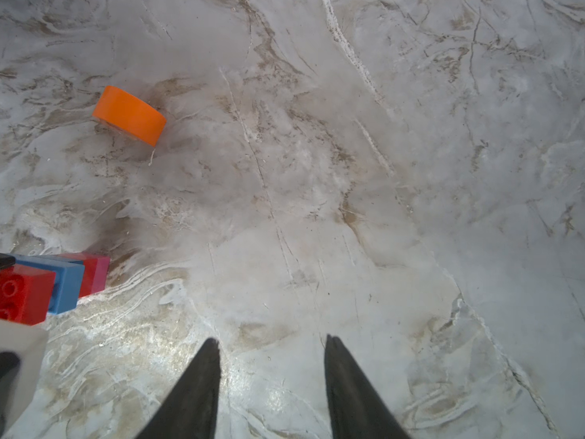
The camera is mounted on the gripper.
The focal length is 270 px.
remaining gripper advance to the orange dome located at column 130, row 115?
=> Ignoring sideways offset, the orange dome located at column 130, row 115 is ahead of the fingertips along the gripper's pointing direction by 19.9cm.
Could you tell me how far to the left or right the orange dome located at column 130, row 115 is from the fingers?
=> The TCP must translate sideways to align with the orange dome located at column 130, row 115, by 14.0cm left.
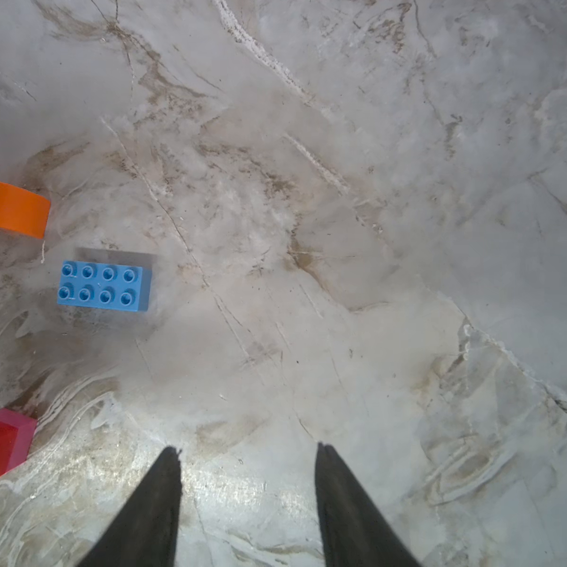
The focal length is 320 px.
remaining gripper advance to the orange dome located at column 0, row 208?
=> Ignoring sideways offset, the orange dome located at column 0, row 208 is ahead of the fingertips along the gripper's pointing direction by 17.3cm.
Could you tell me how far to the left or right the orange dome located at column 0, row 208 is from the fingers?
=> The TCP must translate sideways to align with the orange dome located at column 0, row 208, by 19.0cm left.
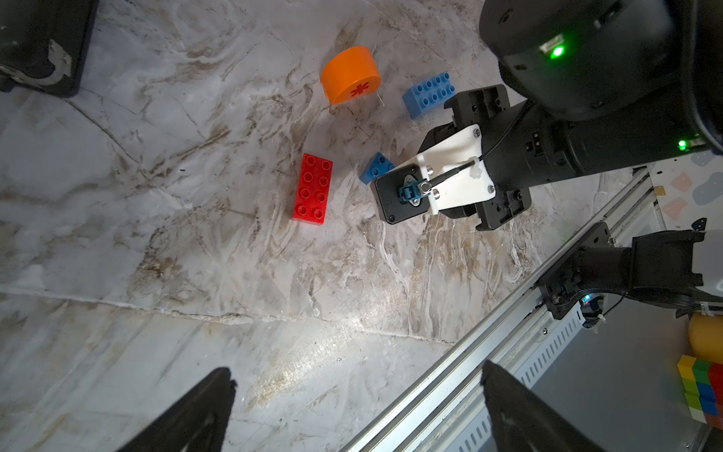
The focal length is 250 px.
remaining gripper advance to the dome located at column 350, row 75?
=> Ignoring sideways offset, the dome located at column 350, row 75 is ahead of the fingertips along the gripper's pointing direction by 24.5cm.
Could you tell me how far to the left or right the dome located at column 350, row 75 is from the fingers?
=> The TCP must translate sideways to align with the dome located at column 350, row 75, by 0.8cm left.
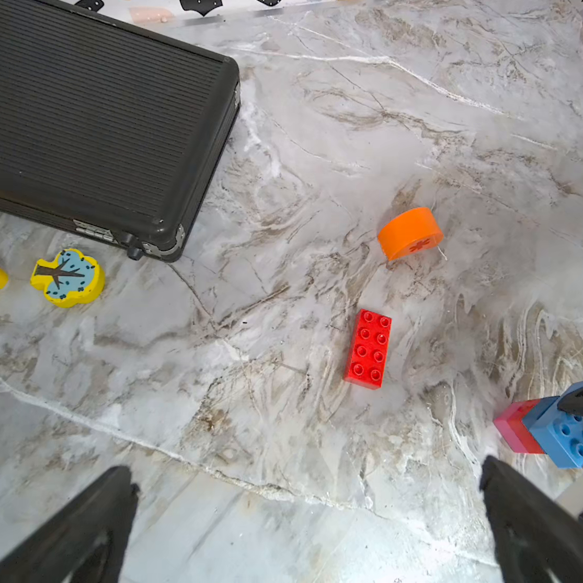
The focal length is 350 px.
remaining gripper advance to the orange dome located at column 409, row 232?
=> Ignoring sideways offset, the orange dome located at column 409, row 232 is ahead of the fingertips along the gripper's pointing direction by 28.2cm.
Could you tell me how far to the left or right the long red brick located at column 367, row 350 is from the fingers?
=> The TCP must translate sideways to align with the long red brick located at column 367, row 350, by 5.5cm right.
